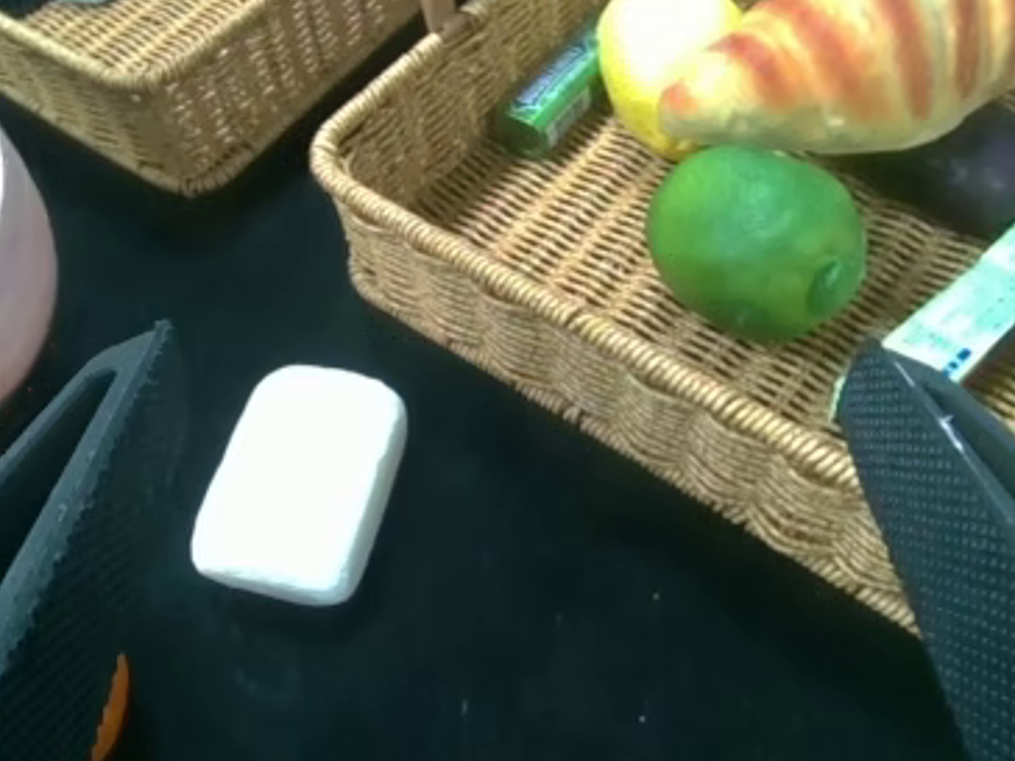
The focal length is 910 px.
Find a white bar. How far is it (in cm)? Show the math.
Location: (302, 478)
Edge pixels: (264, 595), (337, 369)
Size in pixels = sqrt((337 - 264)**2 + (595 - 369)**2) = 237 px
Actual size ~ 8.7 cm
Depth = focal length * actual size / size in pixels = 910 * 8.7 / 237 = 33.4 cm
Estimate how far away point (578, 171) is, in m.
0.40
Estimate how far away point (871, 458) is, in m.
0.13
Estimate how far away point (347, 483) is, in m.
0.32
